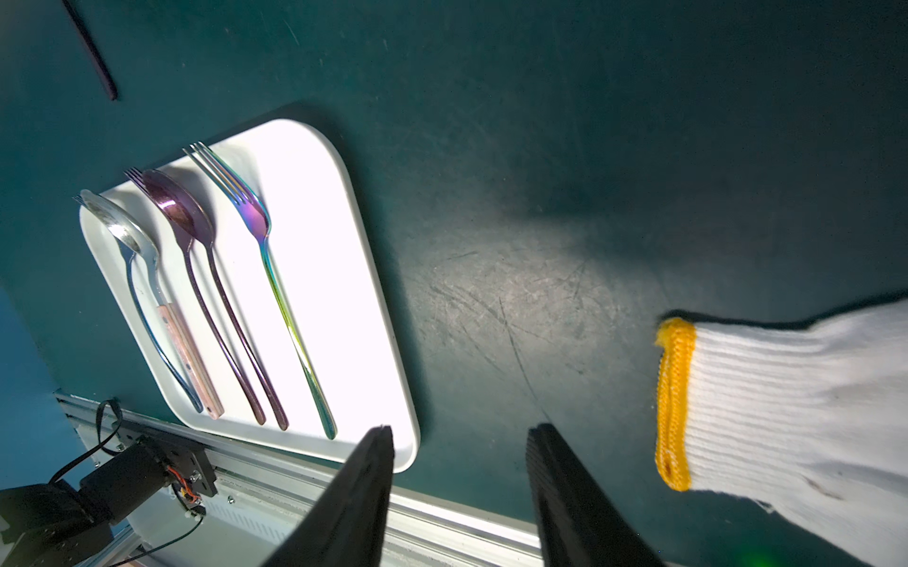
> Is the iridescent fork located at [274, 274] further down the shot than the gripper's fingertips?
No.
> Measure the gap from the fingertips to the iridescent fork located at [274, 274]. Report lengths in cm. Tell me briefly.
Measured from the fingertips, the iridescent fork located at [274, 274] is 18.9 cm away.
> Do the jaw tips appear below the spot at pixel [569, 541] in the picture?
No.
